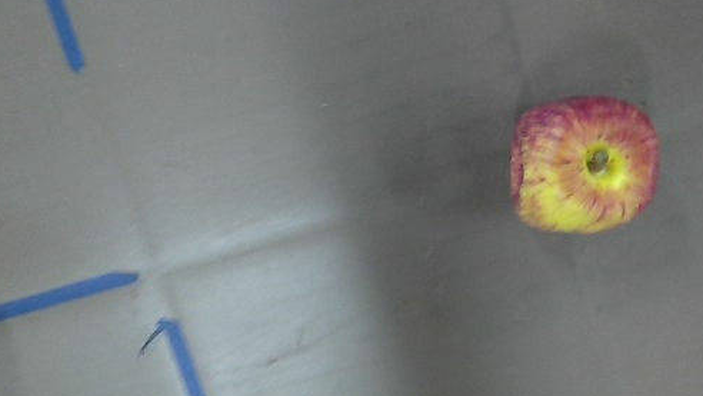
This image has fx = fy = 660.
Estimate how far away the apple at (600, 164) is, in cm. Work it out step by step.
Real size ≈ 6.9 cm
Opposite edges: (510, 164), (657, 164)
Size in the image = 657 - 510 = 147 px
Distance = focal length × real size / size in the image = 660 × 6.9 / 147 = 31.0 cm
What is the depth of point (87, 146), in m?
0.381
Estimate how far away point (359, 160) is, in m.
0.376
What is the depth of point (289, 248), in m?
0.385
